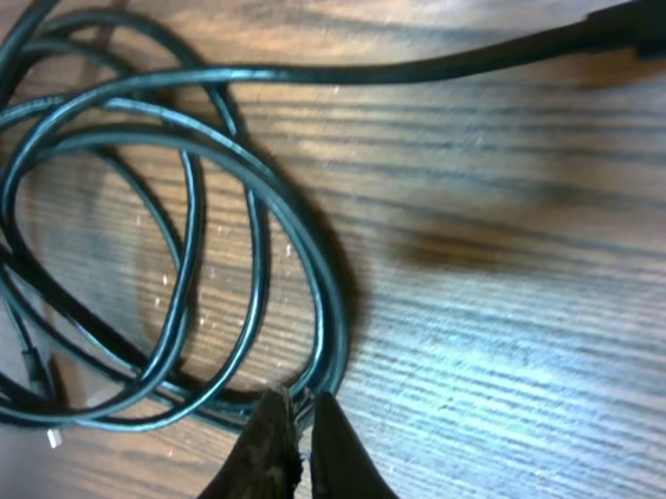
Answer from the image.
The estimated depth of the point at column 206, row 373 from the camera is 16.4 centimetres.
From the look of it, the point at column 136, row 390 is 16.6 centimetres from the camera.
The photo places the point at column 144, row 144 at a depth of 14.1 centimetres.
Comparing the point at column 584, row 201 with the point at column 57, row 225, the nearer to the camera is the point at column 584, row 201.
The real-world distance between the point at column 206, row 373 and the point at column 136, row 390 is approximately 2.8 centimetres.
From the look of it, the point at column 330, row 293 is 12.6 centimetres from the camera.
